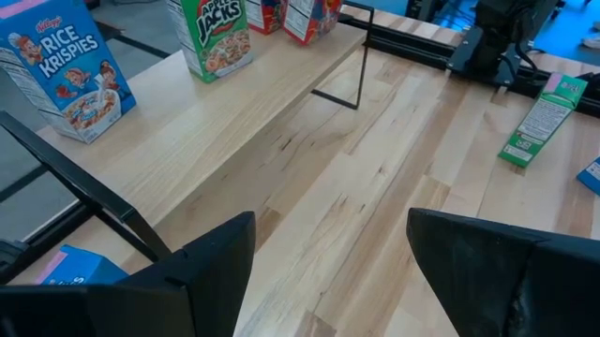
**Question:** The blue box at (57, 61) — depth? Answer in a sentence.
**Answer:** It's roughly 0.252 m from the lens.

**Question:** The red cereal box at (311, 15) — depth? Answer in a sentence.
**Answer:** It's roughly 0.381 m from the lens.

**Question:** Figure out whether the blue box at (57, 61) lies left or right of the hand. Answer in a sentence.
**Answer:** It's left for the blue box at (57, 61).

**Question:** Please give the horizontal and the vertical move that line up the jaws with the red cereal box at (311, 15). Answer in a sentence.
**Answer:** Go 0.000 m left and 0.112 m up.

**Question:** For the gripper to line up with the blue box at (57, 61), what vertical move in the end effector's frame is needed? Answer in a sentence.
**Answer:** It's 0.057 m up.

